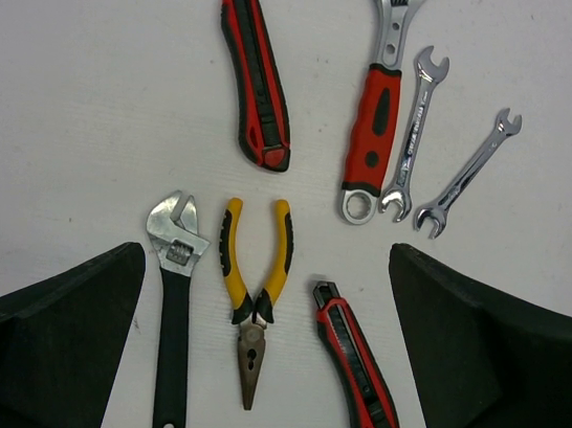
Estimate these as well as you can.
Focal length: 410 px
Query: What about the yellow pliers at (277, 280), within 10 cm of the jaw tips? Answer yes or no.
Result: No
